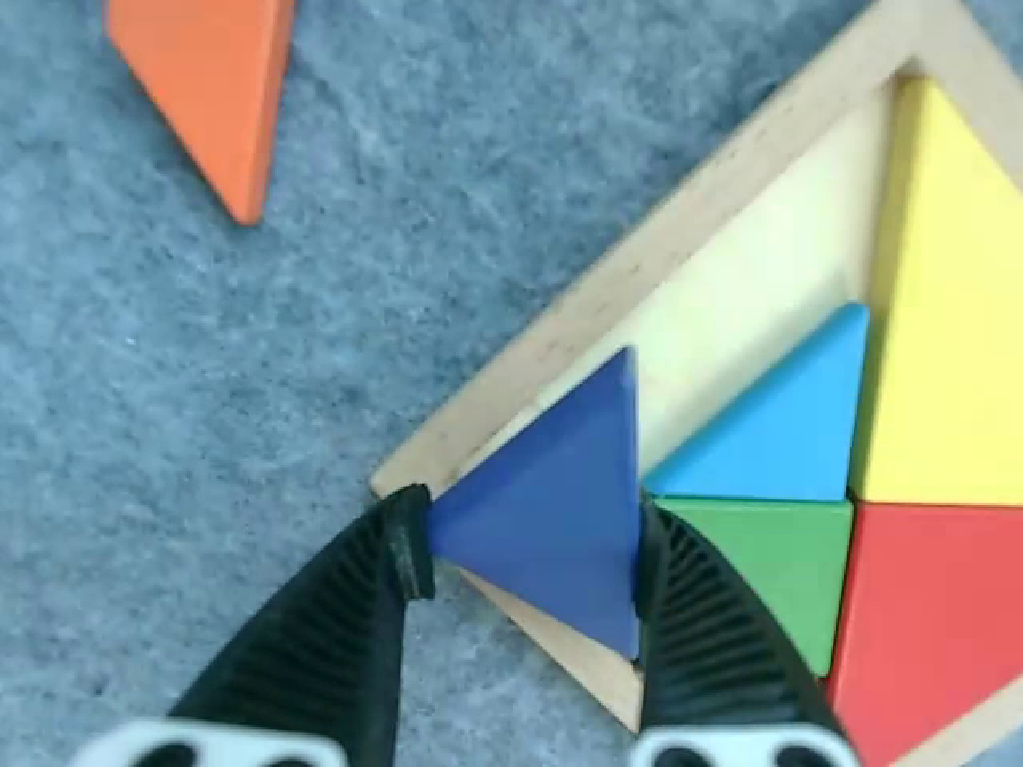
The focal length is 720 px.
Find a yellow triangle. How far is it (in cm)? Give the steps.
Position in the image: (939, 430)
Edge pixels: (937, 87), (937, 502)
Size in the image = 502 - 87 = 415 px
Physical size ≈ 6.7 cm
Distance from the camera = focal length × physical size / size in the image = 720 × 6.7 / 415 = 11.6 cm
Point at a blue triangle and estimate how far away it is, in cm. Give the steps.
Position in the image: (779, 443)
Edge pixels: (748, 388), (843, 497)
Size in the image = √((843 - 748)² + (497 - 388)²) = 145 px
Physical size ≈ 2.5 cm
Distance from the camera = focal length × physical size / size in the image = 720 × 2.5 / 145 = 12.4 cm
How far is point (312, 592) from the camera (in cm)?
9.6
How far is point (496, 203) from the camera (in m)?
0.123
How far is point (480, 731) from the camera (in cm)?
15.0
